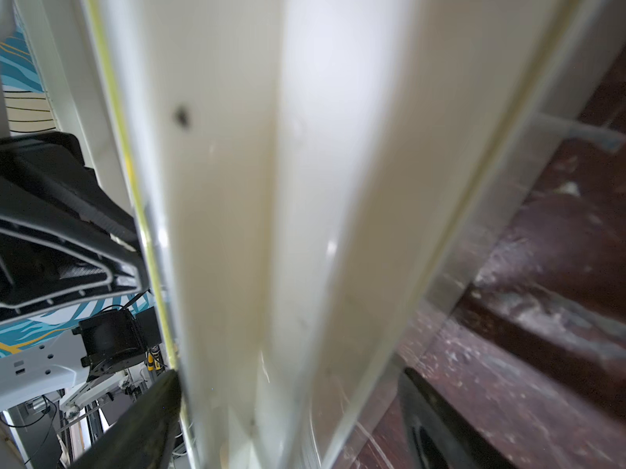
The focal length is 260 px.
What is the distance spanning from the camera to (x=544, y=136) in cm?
7.9

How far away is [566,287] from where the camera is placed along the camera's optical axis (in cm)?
8.6

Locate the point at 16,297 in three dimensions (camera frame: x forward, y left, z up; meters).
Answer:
(0.102, 0.129, -0.026)

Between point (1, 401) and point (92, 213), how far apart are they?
37.5 cm

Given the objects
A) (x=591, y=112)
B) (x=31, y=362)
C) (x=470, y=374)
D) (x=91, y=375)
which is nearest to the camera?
(x=591, y=112)

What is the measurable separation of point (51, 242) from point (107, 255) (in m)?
0.024

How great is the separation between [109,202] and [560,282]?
170 mm

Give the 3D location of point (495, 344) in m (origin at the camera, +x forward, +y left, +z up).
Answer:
(0.105, -0.067, -0.038)

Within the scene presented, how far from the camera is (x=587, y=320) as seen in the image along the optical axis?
3.35 inches

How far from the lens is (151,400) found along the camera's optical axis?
7.4cm

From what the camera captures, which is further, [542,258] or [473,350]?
[473,350]

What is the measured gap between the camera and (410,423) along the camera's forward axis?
0.087 meters

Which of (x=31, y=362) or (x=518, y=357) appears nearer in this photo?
(x=518, y=357)

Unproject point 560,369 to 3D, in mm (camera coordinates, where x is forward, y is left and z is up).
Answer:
(93, -79, -40)

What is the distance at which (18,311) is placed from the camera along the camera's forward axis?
0.338ft

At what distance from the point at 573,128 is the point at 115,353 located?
1.638 feet

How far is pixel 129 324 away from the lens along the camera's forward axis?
0.395m

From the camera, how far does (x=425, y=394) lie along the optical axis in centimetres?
8.1

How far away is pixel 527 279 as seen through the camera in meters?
0.092

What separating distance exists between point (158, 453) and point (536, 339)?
0.404 feet

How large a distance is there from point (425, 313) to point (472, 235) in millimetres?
39

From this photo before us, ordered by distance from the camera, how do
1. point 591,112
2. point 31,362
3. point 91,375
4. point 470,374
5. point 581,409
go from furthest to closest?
point 91,375, point 31,362, point 470,374, point 581,409, point 591,112

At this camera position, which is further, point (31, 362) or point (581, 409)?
point (31, 362)
